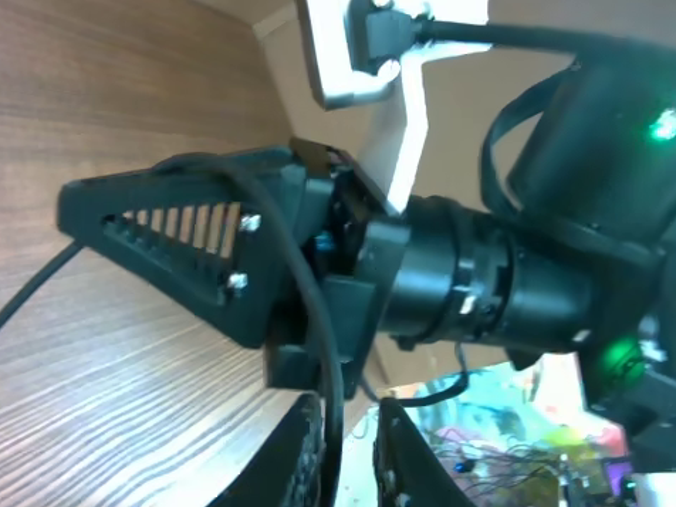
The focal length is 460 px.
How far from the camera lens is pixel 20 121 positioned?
1.563ft

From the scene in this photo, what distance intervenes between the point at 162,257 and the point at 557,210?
13.9cm

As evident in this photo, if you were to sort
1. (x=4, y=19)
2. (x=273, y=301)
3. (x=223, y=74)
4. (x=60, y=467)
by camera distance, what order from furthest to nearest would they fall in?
(x=223, y=74) → (x=4, y=19) → (x=60, y=467) → (x=273, y=301)

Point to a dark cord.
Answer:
[308,287]

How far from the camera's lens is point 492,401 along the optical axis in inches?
96.54

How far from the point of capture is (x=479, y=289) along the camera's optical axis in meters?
0.17

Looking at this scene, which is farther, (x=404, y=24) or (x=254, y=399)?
(x=254, y=399)

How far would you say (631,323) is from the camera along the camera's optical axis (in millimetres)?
168

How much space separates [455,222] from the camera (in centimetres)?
16.9

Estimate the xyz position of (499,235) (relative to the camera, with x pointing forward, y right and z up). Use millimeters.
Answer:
(176, 62, 7)

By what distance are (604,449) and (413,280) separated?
2567 mm

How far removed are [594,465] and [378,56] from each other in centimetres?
263.7

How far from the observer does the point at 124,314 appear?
0.51 metres

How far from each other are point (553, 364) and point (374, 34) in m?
2.51

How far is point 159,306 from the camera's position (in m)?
0.55

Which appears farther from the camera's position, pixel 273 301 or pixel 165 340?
pixel 165 340

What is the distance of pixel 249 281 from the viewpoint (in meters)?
0.15

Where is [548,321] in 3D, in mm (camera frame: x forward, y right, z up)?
(180, 84, -27)
